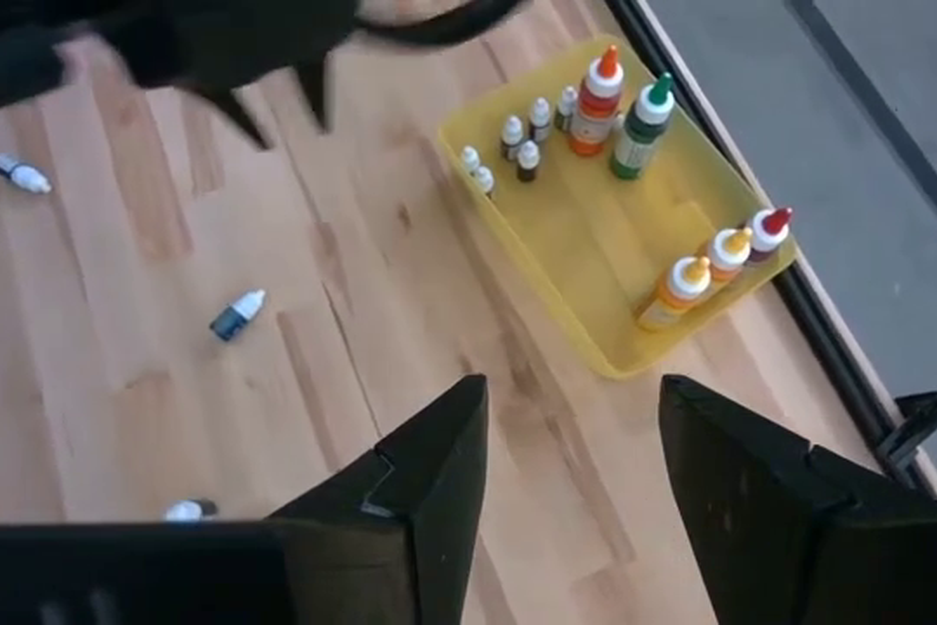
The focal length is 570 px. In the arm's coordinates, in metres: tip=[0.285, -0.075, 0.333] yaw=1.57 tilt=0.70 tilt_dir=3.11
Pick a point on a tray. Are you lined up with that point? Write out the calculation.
Tray: at (538, 261)
Where the gripper would land if lowered straight down: (532, 480)
Offset right in the picture ≈ 0.006 m
Offset up in the picture ≈ 0.182 m
Picture right, in the arm's axes = (cos(yaw), sin(yaw)) = (cos(1.57), sin(1.57)) = (0.001, 1.000)
Picture up, in the arm's axes = (-sin(yaw), cos(yaw)) = (-1.000, 0.001)
Move = offset right × picture right + offset up × picture up = 0.006 × (0.001, 1.000) + 0.182 × (-1.000, 0.001) = (-0.182, 0.006) m
Goal = tip + move = (0.285, -0.075) + (-0.182, 0.006) = (0.103, -0.069) m
Distance to move = √((-0.182)² + 0.006²) = 0.182 m
Lined up (within 0.02 m)? 0.182 ≥ 0.02, so no
